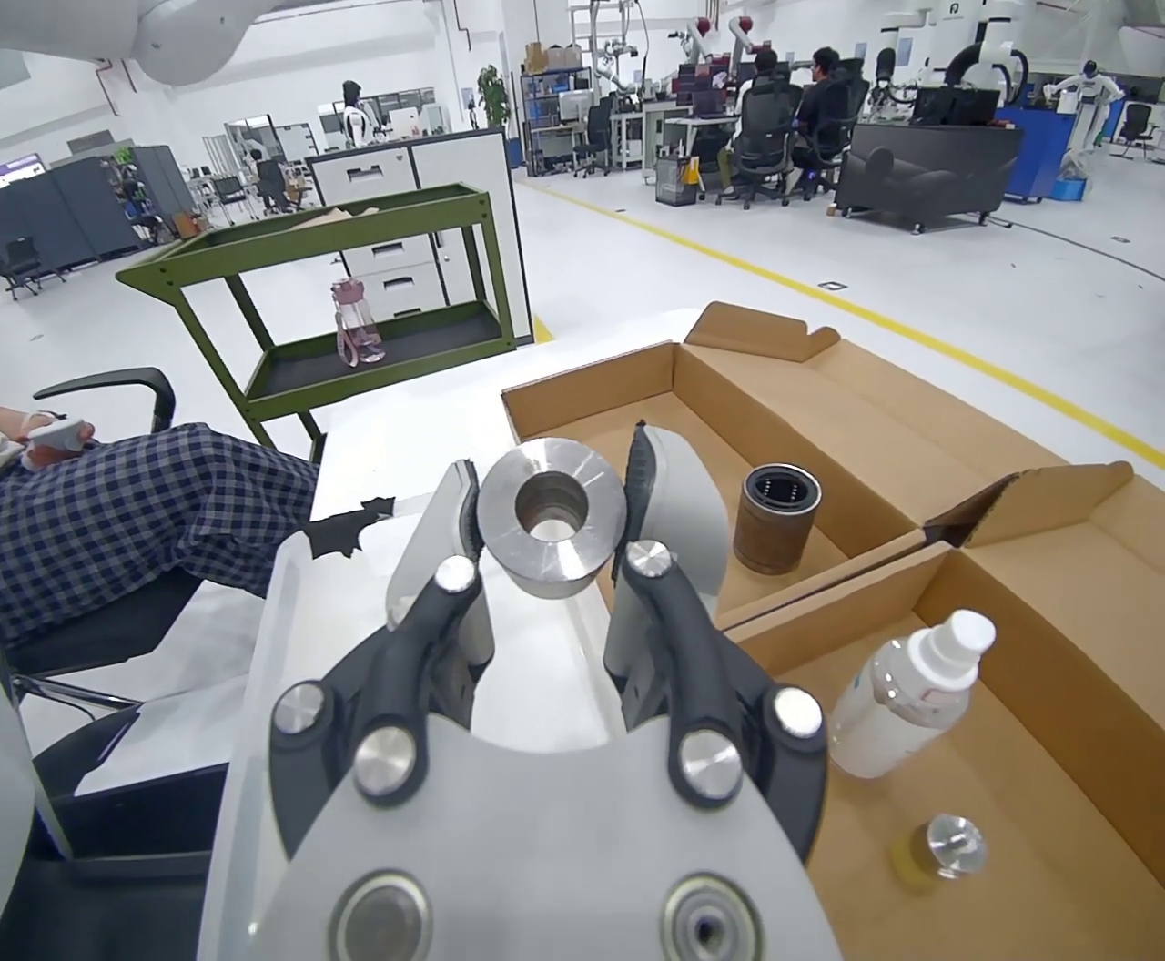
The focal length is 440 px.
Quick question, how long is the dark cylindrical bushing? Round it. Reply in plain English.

It's 9 cm long.

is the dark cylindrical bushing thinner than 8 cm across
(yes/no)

yes

